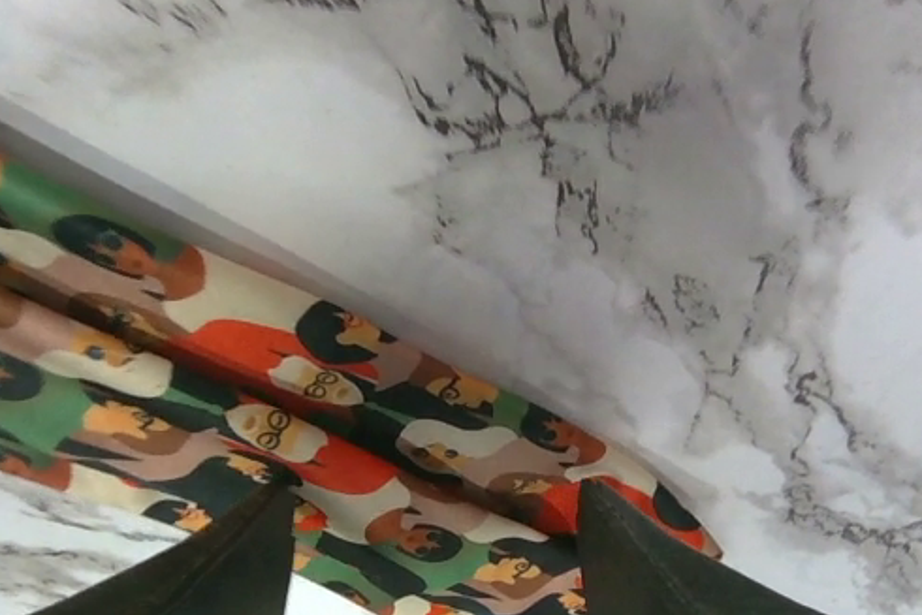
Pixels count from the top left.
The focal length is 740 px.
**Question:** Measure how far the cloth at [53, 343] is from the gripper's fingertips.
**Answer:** Approximately 74 millimetres.

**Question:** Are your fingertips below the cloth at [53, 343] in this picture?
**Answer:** Yes.

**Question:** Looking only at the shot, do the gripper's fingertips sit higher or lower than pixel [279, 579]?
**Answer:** Higher.

